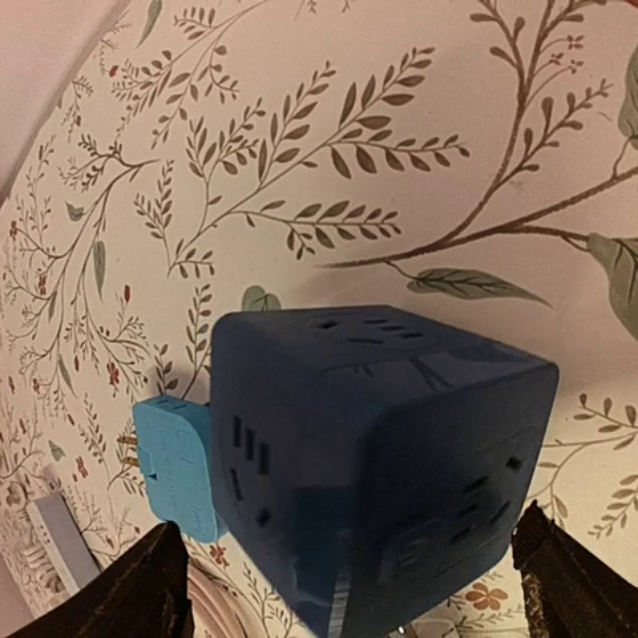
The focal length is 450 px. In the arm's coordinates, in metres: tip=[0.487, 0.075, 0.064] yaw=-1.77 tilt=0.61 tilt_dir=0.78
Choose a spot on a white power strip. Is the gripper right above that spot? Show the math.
White power strip: pixel (57, 532)
Spot straight below the gripper: (351, 548)
Error right in the picture ≈ -0.301 m
Error up in the picture ≈ -0.140 m, after correcting for the viewing angle (in raw pixels, the point is above the landing spot)
Picture right, in the arm's axes = (cos(yaw), sin(yaw)) = (cos(-1.77), sin(-1.77)) = (-0.198, -0.980)
Picture up, in the arm's axes = (-sin(yaw), cos(yaw)) = (0.980, -0.198)
Move = error right × picture right + error up × picture up = -0.301 × (-0.198, -0.980) + (-0.140) × (0.980, -0.198) = (-0.078, 0.323) m
Goal = tip + move = (0.487, 0.075) + (-0.078, 0.323) = (0.409, 0.398) m
Length of the move = √((-0.078)² + 0.323²) = 0.332 m
Lined up (within 0.02 m)? 0.332 ≥ 0.02, so no
